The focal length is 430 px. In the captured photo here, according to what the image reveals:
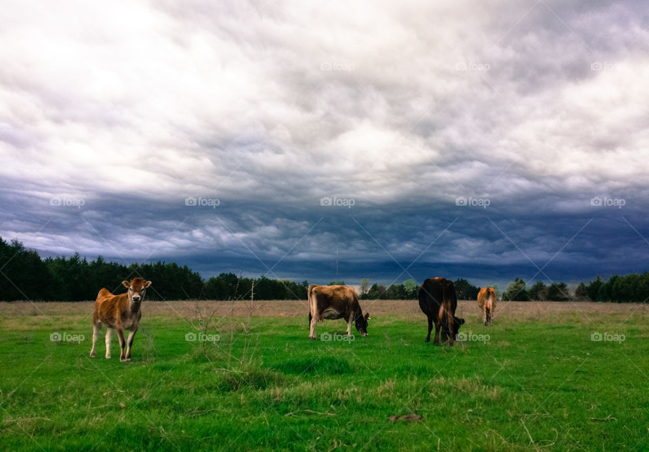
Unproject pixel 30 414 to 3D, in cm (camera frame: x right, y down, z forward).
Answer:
(-545, 348, 796)

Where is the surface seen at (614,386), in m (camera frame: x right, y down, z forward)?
(7.09, 3.92, 10.51)

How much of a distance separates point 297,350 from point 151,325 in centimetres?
1406

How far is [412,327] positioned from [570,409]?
16.9m

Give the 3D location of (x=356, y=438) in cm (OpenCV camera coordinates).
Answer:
(51, 336, 680)

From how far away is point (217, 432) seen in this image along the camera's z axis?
7059mm

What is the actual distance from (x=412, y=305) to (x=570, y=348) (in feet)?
121

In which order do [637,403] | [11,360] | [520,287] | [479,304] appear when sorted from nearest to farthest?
[637,403]
[11,360]
[479,304]
[520,287]

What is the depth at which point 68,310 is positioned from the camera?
3797 cm

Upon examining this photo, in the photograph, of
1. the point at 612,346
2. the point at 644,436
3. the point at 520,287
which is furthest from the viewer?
the point at 520,287

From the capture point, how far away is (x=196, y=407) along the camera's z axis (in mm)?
8242

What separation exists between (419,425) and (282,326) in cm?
1882

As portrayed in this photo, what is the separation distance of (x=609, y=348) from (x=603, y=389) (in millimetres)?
7866

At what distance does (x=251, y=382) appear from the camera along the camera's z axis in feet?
32.6

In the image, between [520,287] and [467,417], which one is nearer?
[467,417]

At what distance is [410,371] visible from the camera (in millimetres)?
11414

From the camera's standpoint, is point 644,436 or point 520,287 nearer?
point 644,436

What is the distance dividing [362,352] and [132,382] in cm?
786

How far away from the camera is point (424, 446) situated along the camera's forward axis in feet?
21.3

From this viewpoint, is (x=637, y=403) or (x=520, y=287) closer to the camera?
(x=637, y=403)

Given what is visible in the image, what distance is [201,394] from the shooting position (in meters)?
9.44

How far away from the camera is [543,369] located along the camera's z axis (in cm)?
1260

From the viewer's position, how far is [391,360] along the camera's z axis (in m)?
13.6
